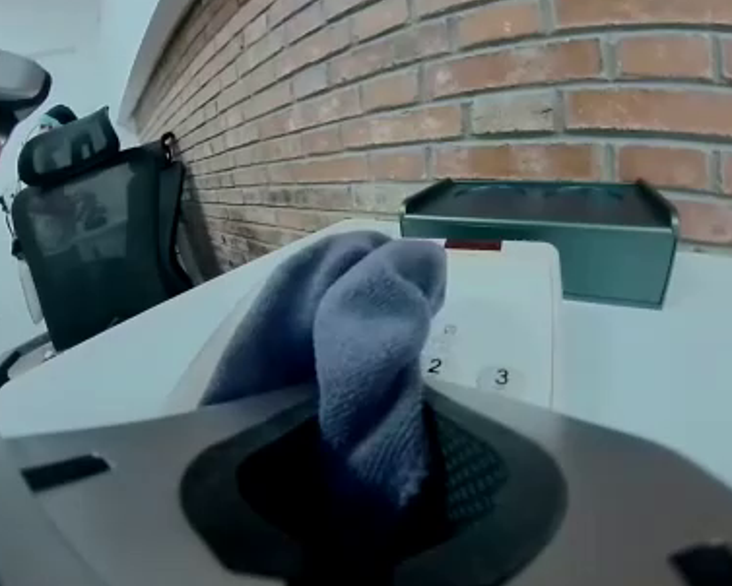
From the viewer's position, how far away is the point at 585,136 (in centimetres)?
25.0

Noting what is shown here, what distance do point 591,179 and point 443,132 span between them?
0.21 m

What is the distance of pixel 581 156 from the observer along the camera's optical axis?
264mm

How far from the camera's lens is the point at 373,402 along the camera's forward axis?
83mm

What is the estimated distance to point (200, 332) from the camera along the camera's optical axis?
29.3 centimetres

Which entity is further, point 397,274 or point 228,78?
point 228,78

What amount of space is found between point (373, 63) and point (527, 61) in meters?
0.24

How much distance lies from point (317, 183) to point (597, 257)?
0.54m

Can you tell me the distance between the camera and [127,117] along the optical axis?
1.58 meters

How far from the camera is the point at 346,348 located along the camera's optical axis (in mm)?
83

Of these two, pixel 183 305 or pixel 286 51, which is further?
pixel 286 51

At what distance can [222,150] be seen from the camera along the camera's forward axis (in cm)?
83.8

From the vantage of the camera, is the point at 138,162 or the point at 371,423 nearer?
the point at 371,423

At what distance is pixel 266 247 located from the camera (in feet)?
2.94

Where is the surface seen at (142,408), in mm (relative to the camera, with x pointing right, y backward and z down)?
(-179, -207, 100)

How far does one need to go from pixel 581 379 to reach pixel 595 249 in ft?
0.34

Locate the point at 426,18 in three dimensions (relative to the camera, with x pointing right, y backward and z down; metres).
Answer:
(0.080, -0.284, -0.369)

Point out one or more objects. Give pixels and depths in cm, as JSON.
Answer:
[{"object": "cloth", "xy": [364, 321], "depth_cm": 8.7}]
